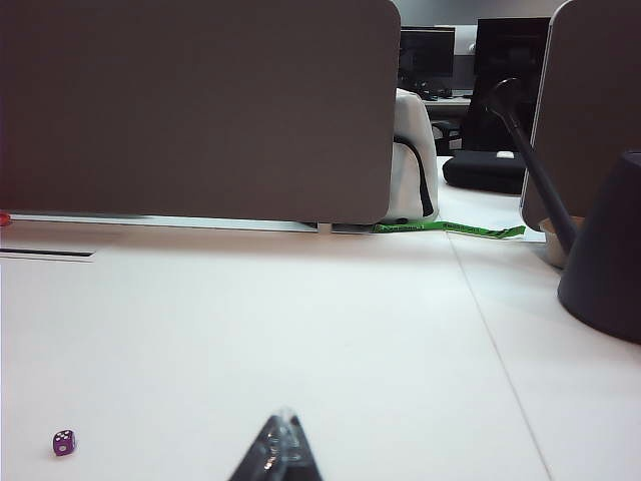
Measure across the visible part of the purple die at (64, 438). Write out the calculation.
Physical size ≈ 1.7 cm
Endpoints: (64, 430), (64, 455)
Apparent size = 455 − 430 = 25 px
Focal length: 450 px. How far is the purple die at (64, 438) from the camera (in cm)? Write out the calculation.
Depth = focal length × physical size ÷ apparent size = 450 × 1.7 ÷ 25 = 30.6 cm
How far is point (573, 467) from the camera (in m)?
0.31
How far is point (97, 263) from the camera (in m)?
0.63
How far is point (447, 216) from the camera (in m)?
0.84
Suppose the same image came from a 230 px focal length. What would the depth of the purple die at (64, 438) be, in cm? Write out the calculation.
Depth = focal length × physical size ÷ apparent size = 230 × 1.7 ÷ 25 = 15.6 cm
